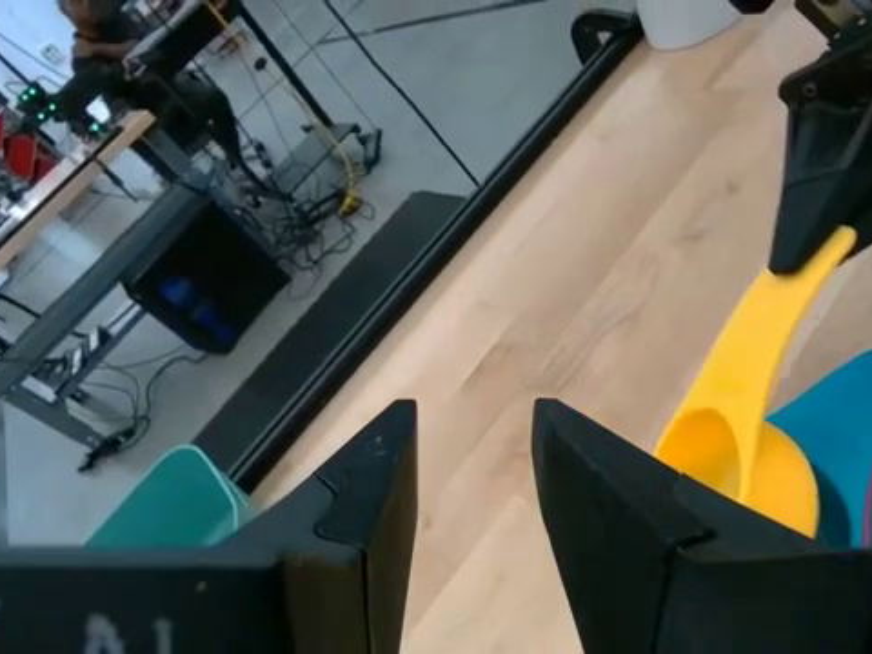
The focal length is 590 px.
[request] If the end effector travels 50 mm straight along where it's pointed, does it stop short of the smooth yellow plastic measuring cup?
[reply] Yes.
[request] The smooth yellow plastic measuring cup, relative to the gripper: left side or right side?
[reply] Right.
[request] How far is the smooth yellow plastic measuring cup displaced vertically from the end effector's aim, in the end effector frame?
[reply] Down 47 mm.
